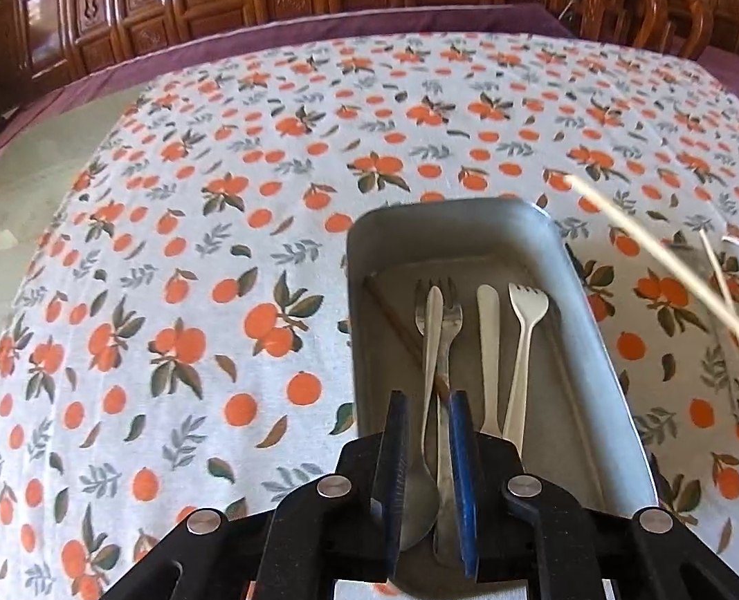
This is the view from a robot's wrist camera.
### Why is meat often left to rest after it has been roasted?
Resting allows the juices to settle within the meat, so that less liquid is lost when it is carved.

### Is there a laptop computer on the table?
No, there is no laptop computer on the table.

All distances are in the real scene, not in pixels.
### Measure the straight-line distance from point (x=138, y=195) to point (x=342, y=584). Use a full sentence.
Measured point to point, point (x=138, y=195) and point (x=342, y=584) are 15.4 inches apart.

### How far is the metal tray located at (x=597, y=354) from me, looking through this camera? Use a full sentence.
Along the camera's viewing axis, the metal tray located at (x=597, y=354) is 7.4 inches out.

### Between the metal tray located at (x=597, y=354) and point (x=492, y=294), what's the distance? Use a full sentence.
The vector from the metal tray located at (x=597, y=354) to point (x=492, y=294) has a length of 3.2 inches.

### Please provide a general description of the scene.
A rectangular metal tray holding several eating utensils rests on a table covered with a white cloth printed with orange fruit and leaves. A black two-fingered gripper reaches in from the bottom of the view. Carved wooden furniture is visible in the background.

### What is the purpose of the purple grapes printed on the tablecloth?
The fruits printed on the tablecloth are orange and round, not purple grapes.

